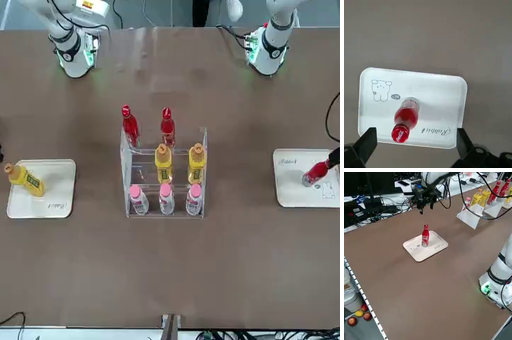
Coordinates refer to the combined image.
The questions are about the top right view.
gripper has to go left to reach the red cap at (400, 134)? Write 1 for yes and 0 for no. 1
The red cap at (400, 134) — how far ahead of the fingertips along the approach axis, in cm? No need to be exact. 6 centimetres
